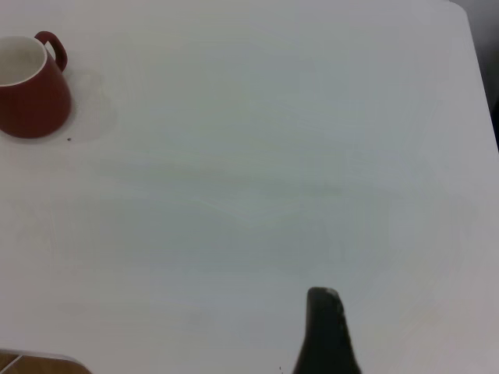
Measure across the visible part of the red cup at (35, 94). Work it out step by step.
Physical span ≈ 11.2 cm
Opposite edges: (35, 36), (35, 137)
Apparent span = 137 - 36 = 101 px
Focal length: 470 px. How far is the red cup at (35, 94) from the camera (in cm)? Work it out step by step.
Distance from the camera = focal length × physical span / apparent span = 470 × 11.2 / 101 = 52.1 cm
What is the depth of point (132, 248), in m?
0.498
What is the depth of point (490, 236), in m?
0.518
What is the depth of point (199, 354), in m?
0.448
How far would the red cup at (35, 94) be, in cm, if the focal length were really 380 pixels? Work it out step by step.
Distance from the camera = focal length × physical span / apparent span = 380 × 11.2 / 101 = 42.1 cm
